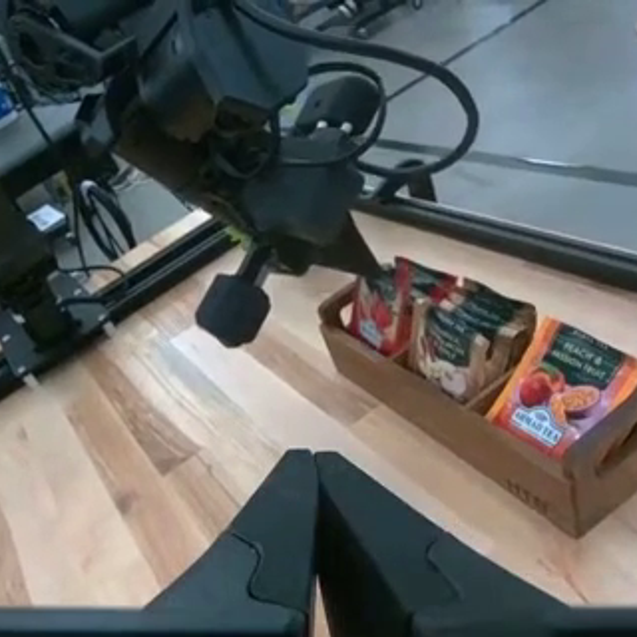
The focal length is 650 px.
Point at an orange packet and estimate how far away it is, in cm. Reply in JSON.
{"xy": [578, 377], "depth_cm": 35.6}
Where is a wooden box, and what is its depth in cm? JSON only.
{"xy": [578, 488], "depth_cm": 33.6}
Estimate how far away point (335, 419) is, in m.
0.502
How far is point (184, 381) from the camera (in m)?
0.627
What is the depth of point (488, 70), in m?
3.391
